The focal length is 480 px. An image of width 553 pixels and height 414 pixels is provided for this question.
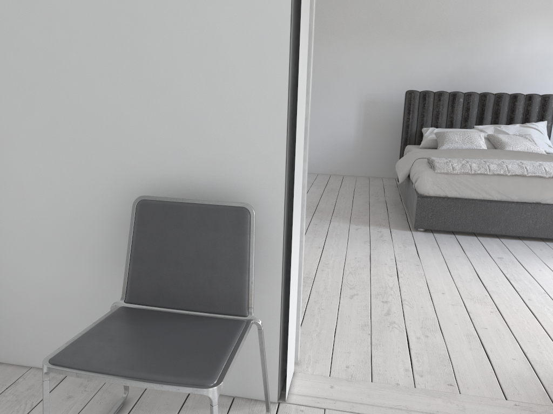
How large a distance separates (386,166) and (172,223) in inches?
206

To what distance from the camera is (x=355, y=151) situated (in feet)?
21.2

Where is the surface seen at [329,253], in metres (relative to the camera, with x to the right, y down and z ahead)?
(0.38, 0.35, 3.46)

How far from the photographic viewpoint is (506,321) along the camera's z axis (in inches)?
99.1

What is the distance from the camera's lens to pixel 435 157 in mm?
4563

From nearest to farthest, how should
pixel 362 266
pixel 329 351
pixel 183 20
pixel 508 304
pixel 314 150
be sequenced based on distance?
pixel 183 20
pixel 329 351
pixel 508 304
pixel 362 266
pixel 314 150

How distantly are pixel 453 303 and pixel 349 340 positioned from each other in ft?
2.57

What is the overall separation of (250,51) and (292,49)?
0.13 meters

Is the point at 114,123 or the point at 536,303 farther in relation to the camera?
the point at 536,303

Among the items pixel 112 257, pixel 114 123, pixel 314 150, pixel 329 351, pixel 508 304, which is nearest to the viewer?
pixel 114 123

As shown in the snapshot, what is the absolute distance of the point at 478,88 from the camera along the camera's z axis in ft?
19.7

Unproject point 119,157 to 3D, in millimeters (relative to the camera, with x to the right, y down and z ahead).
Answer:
(-556, -169, 1698)

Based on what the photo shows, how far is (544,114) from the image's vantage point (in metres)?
5.49

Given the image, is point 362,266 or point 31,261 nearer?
point 31,261

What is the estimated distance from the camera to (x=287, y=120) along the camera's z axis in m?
1.57

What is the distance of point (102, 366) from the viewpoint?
121 centimetres

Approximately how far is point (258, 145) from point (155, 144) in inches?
14.4

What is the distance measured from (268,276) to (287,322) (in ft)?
0.98

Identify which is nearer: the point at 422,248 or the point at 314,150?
the point at 422,248

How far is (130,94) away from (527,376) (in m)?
1.95

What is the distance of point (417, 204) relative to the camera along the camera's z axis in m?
3.97

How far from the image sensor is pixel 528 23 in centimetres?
575

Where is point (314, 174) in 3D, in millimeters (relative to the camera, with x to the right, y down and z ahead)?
(516, -426, 6587)
